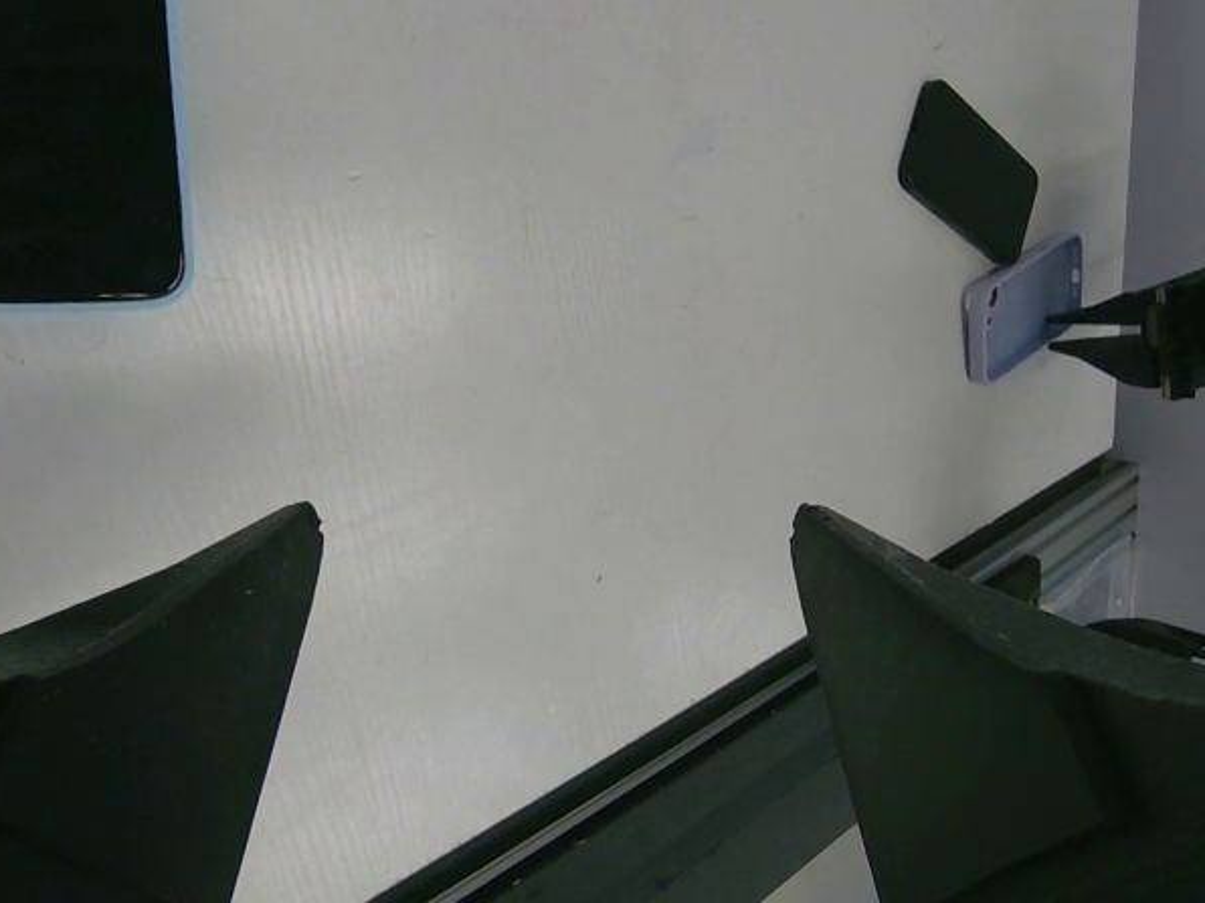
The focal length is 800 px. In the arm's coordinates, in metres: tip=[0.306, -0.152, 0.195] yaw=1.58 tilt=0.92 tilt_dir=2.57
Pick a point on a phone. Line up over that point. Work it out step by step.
Phone: at (43, 116)
Going straight down, the gripper lands at: (273, 417)
Offset right in the image: about -0.065 m
Offset up in the image: about 0.096 m
Image right, in the arm's axes = (cos(yaw), sin(yaw)) = (cos(1.58), sin(1.58)) = (-0.009, 1.000)
Image up, in the arm's axes = (-sin(yaw), cos(yaw)) = (-1.000, -0.009)
Move = offset right * image right + offset up * image up = -0.065 * (-0.009, 1.000) + 0.096 * (-1.000, -0.009) = (-0.095, -0.066) m
Goal = tip + move = (0.306, -0.152) + (-0.095, -0.066) = (0.211, -0.218) m
Distance to move = sqrt((-0.095)^2 + (-0.066)^2) = 0.116 m
Already lined up (within 0.02 m)? 0.116 >= 0.02, so no
